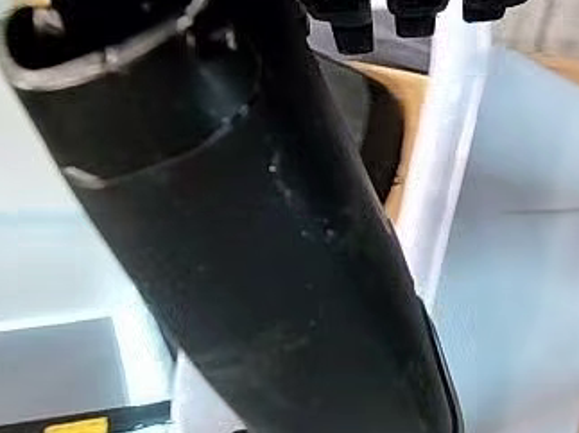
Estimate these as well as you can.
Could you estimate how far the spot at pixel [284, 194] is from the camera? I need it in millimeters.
about 69 millimeters
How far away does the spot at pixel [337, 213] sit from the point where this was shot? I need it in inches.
about 2.9 inches
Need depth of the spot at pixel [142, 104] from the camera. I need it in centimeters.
about 6.1 centimeters
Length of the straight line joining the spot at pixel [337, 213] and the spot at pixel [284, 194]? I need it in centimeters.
about 0.9 centimeters
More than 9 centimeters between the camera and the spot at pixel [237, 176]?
no
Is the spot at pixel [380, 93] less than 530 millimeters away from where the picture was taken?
yes
